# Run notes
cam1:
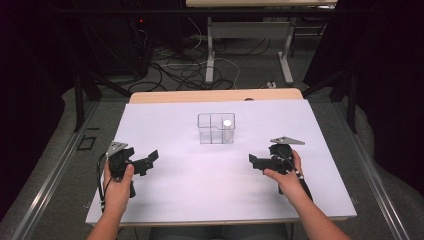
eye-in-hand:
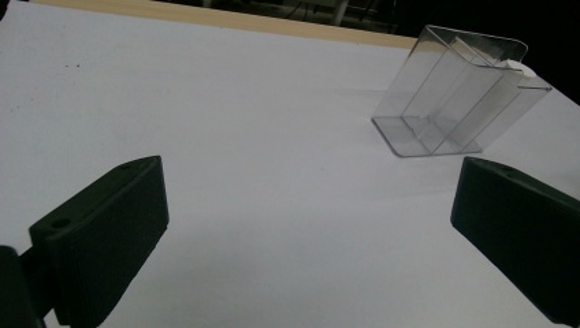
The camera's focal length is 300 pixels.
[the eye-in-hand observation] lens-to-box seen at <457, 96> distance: 23.6 cm
